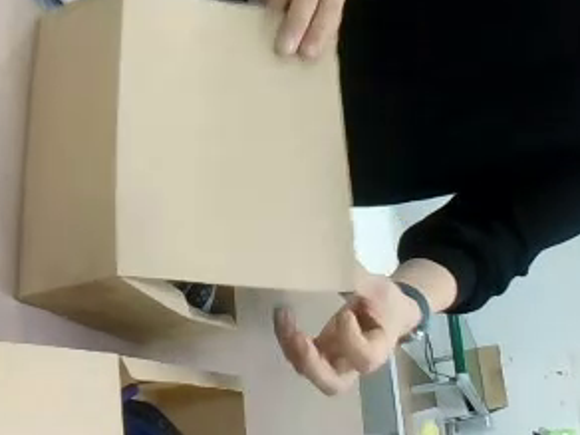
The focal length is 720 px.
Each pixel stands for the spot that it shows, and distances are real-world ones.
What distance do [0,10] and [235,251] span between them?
0.261 m

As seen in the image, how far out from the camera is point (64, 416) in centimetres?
36.7

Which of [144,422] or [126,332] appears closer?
[144,422]

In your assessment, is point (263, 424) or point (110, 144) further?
point (263, 424)

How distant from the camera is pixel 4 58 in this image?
0.501 meters

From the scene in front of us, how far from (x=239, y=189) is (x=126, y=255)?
0.149 meters

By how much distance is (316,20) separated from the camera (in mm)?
622

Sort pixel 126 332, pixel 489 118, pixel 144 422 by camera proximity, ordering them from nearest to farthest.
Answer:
1. pixel 144 422
2. pixel 126 332
3. pixel 489 118

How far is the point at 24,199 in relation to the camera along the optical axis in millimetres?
481

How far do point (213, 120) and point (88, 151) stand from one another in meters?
0.139

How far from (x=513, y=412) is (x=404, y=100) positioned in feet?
10.114

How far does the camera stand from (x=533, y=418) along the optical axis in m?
3.424

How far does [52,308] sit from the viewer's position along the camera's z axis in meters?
0.489

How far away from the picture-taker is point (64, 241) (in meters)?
0.454

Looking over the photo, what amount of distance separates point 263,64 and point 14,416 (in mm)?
376

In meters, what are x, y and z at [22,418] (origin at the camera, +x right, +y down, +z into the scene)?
(-0.138, 0.101, 0.343)

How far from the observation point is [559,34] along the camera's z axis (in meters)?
0.725

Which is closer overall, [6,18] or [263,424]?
[6,18]

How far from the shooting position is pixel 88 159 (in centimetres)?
46.8

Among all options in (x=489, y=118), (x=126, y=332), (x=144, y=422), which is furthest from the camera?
(x=489, y=118)

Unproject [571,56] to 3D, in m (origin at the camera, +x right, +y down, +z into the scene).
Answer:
(0.303, -0.178, 0.729)

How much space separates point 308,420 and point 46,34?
64.1 cm

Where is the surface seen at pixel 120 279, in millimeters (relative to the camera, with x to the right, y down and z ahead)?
(-106, 38, 441)
